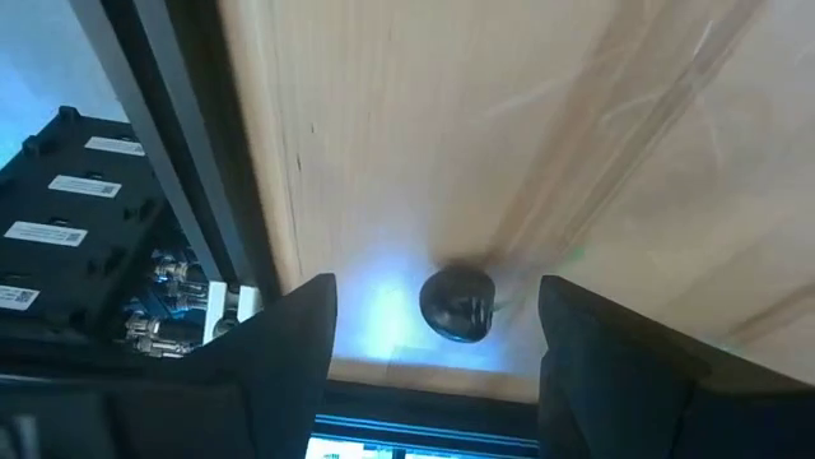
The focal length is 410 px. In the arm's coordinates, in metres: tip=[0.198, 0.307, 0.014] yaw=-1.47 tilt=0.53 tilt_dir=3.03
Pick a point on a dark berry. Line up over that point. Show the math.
Dark berry: pixel (457, 304)
Where the gripper would land: (455, 237)
Offset right in the image ≈ 0.004 m
Offset up in the image ≈ -0.013 m
Image right, in the arm's axes = (cos(yaw), sin(yaw)) = (cos(-1.47), sin(-1.47)) = (0.101, -0.995)
Image up, in the arm's axes = (-sin(yaw), cos(yaw)) = (0.995, 0.101)
Move = offset right × image right + offset up × image up = 0.004 × (0.101, -0.995) + (-0.013) × (0.995, 0.101) = (-0.013, -0.005) m
Target = tip + move = (0.198, 0.307) + (-0.013, -0.005) = (0.185, 0.302) m
Length of the move = √((-0.013)² + (-0.005)²) = 0.014 m
Lined up before the move (within 0.02 m)? 0.014 < 0.02, so yes
